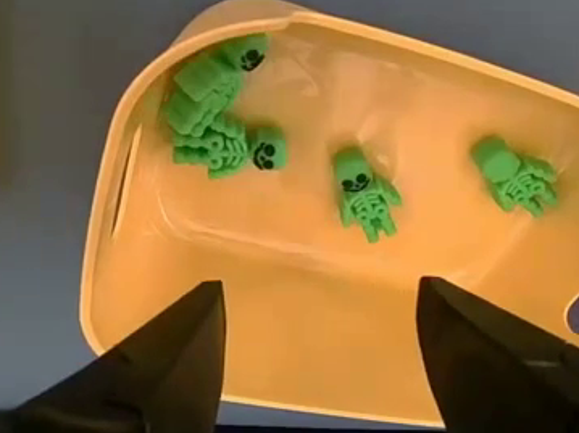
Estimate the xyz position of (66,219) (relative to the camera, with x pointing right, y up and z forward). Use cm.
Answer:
(-7.6, -0.1, 17.6)

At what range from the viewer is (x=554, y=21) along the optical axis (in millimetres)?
153

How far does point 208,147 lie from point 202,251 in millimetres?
42

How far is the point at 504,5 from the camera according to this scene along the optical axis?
0.149 meters

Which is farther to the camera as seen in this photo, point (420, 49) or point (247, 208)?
point (247, 208)

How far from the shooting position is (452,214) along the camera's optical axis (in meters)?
0.187

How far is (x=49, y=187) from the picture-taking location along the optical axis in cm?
16.8

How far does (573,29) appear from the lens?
6.12 inches

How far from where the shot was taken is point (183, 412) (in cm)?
7.1

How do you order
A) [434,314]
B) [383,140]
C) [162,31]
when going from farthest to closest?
1. [383,140]
2. [162,31]
3. [434,314]

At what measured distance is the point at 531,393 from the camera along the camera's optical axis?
0.069 metres

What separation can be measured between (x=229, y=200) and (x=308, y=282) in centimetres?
4.2

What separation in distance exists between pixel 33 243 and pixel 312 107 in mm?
108

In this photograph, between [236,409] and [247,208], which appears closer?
[247,208]

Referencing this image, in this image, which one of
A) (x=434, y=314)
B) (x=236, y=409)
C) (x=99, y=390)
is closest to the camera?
(x=99, y=390)

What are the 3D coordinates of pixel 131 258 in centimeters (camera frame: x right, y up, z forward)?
(-4.6, -1.2, 14.9)

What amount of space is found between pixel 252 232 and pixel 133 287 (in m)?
0.050

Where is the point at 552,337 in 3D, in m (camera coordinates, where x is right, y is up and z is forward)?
(0.039, -0.018, 0.079)

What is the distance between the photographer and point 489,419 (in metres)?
0.079

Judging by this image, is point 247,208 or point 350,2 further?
point 247,208

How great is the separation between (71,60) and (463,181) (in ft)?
0.425

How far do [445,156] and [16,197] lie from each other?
142 mm

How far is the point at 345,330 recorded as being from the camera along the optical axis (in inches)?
7.01
